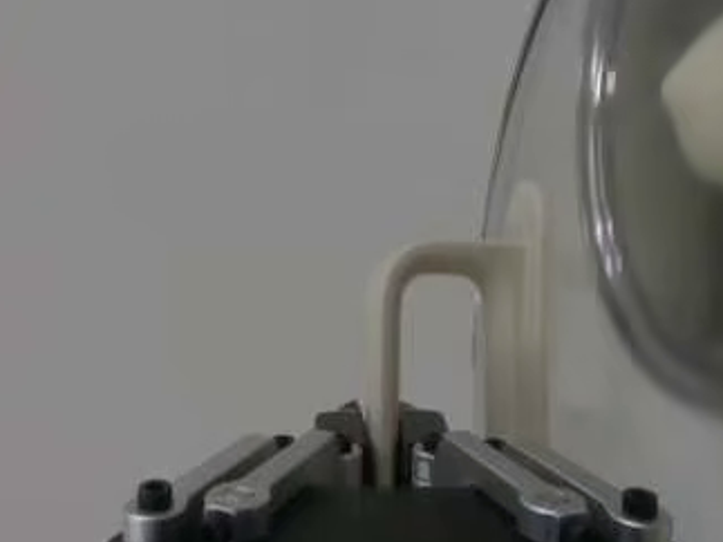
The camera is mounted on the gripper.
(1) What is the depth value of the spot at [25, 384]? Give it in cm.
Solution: 53.1
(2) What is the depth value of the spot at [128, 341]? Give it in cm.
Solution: 53.5
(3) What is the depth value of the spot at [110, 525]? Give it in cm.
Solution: 52.8
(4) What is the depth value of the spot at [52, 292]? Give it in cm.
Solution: 53.5
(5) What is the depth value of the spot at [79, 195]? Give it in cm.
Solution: 53.8
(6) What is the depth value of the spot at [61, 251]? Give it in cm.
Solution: 53.7
